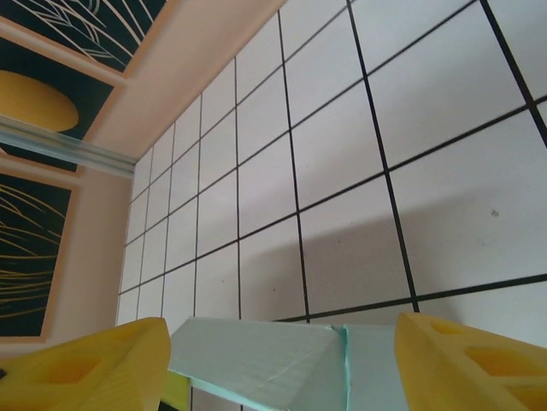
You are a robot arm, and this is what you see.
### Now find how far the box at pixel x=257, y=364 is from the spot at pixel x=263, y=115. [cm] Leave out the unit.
32.9

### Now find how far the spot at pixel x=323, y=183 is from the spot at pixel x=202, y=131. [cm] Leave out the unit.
30.0

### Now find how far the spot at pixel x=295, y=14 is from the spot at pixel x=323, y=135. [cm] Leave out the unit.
19.4

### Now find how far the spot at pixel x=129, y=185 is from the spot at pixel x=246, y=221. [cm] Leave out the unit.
51.2

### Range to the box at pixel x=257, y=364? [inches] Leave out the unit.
6.1

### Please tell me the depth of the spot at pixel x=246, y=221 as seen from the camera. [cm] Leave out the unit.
40.0

